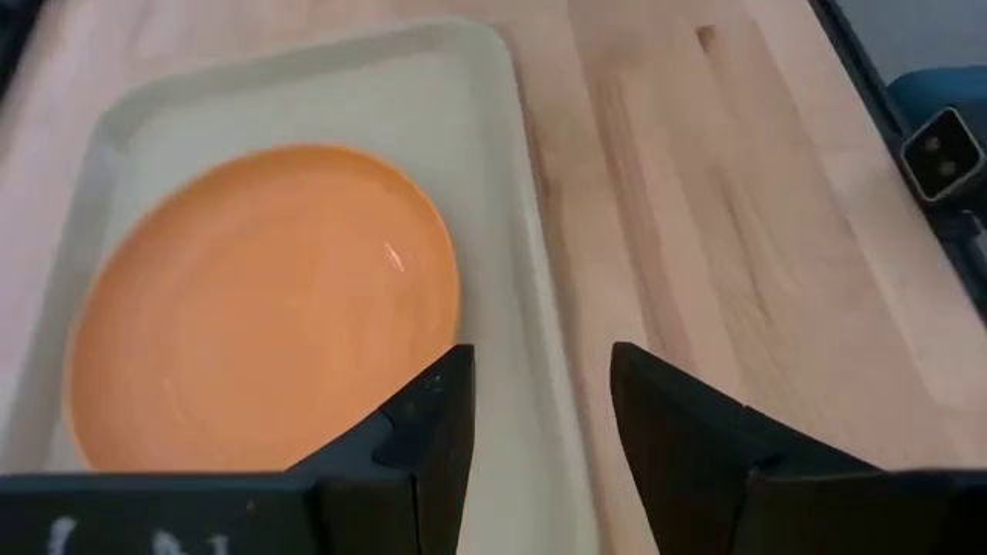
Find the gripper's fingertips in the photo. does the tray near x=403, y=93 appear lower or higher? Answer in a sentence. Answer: In the photo, the tray near x=403, y=93 appears higher than the gripper's fingertips.
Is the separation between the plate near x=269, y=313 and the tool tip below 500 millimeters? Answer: Yes
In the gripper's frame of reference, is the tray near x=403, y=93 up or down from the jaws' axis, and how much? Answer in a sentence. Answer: According to the wrist camera, the tray near x=403, y=93 sits relative to the claw's center line at 62 millimeters up.
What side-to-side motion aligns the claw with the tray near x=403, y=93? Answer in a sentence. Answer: The lateral shift required before the jaws line up with the tray near x=403, y=93 is 90 millimeters left.
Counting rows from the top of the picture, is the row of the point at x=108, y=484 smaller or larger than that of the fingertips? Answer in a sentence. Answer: The row number is larger for the point at x=108, y=484.
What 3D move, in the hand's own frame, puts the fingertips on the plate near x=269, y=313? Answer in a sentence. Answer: The TCP reaches the plate near x=269, y=313 after a tool-frame translation of 167 millimeters left, 80 millimeters down and 215 millimeters forward.
